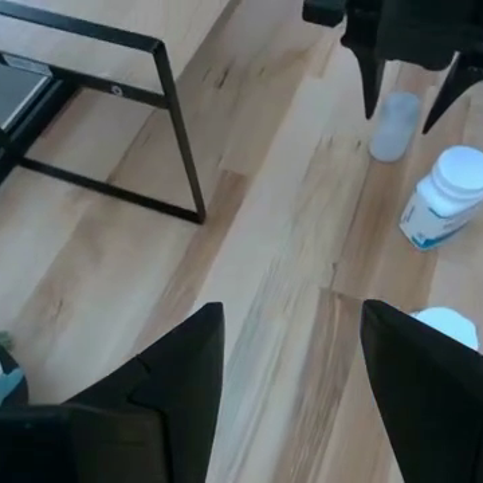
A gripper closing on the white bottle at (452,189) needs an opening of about 4.7 centimeters.
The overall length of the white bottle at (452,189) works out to 8.8 centimeters.
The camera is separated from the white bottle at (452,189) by 30.5 centimeters.
